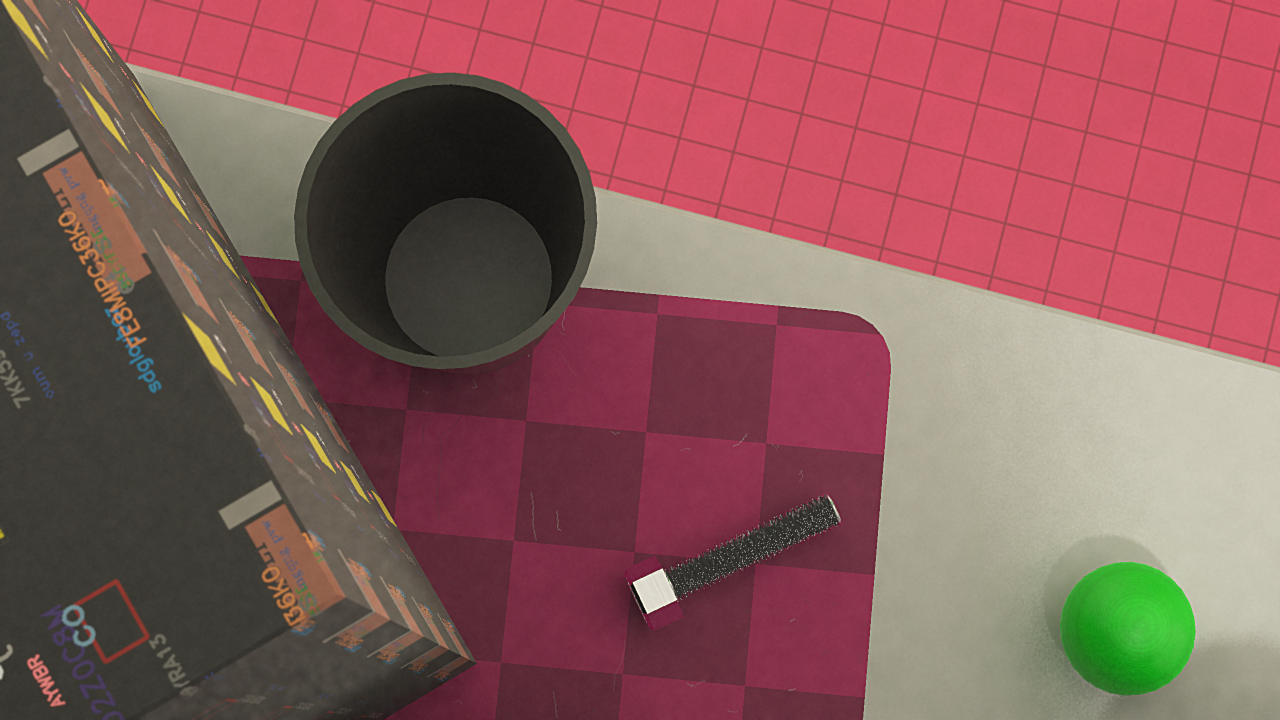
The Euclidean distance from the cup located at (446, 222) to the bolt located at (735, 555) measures 12.1 cm.
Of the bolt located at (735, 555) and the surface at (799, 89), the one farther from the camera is the surface at (799, 89).
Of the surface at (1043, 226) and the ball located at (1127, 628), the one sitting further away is the surface at (1043, 226).
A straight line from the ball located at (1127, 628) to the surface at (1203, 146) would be 104.4 cm long.
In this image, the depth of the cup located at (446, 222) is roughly 66.2 cm.
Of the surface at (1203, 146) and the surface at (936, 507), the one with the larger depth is the surface at (1203, 146).
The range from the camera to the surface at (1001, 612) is 64.9 cm.
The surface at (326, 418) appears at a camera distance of 61.6 cm.
